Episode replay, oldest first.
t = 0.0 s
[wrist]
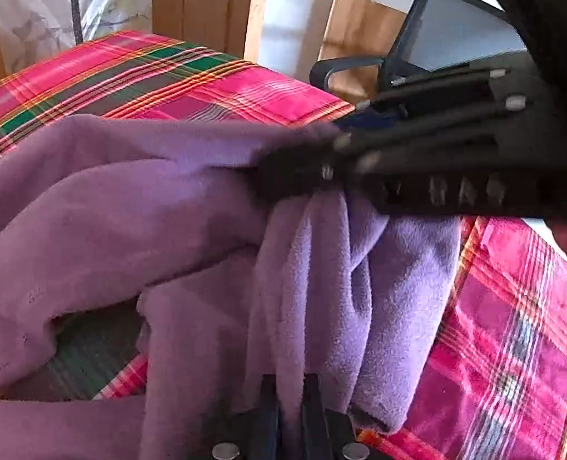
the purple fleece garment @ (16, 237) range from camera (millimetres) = 117
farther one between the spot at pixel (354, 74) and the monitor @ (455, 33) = spot at pixel (354, 74)
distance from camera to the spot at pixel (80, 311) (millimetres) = 145
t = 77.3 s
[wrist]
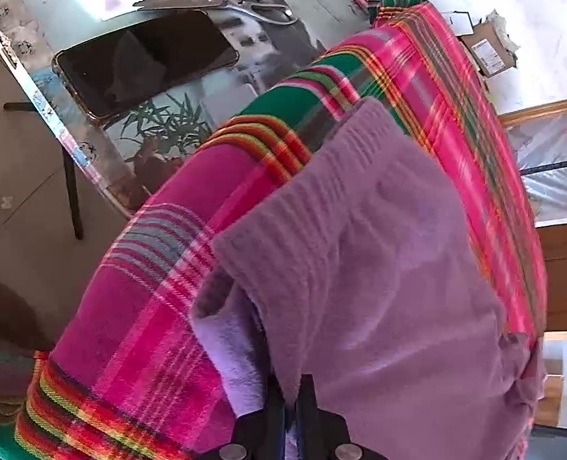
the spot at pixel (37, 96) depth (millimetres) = 189
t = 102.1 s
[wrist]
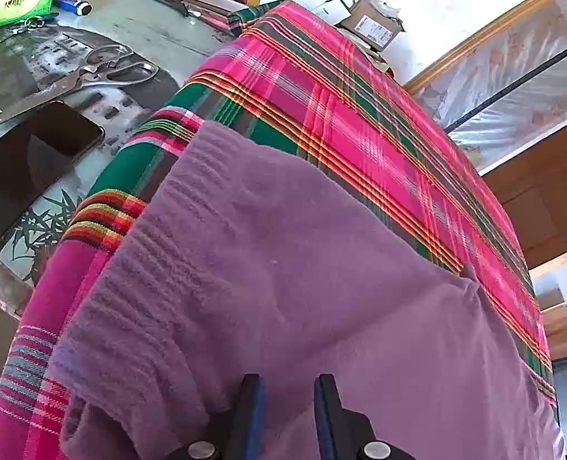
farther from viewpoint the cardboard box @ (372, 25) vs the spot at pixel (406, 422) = cardboard box @ (372, 25)
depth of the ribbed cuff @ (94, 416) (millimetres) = 76
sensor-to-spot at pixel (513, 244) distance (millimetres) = 649
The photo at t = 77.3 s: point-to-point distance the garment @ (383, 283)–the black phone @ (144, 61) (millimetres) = 251
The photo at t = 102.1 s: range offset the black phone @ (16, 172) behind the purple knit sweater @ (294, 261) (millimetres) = 60
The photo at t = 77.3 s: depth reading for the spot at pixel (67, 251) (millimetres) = 654
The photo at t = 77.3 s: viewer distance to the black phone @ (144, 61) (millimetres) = 243
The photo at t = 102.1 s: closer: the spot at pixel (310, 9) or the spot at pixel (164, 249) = spot at pixel (164, 249)
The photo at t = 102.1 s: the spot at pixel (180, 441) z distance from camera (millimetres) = 85
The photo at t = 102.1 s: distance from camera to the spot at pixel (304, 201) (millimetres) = 166
